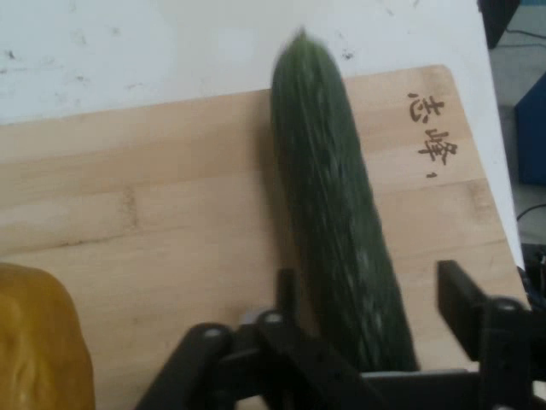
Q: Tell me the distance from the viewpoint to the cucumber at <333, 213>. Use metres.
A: 0.21m
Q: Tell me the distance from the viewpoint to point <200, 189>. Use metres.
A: 0.27m
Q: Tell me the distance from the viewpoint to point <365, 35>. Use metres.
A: 0.32m
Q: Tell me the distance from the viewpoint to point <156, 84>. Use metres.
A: 0.30m
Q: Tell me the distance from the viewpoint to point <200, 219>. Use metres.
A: 0.26m
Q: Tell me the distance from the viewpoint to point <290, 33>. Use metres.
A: 0.32m
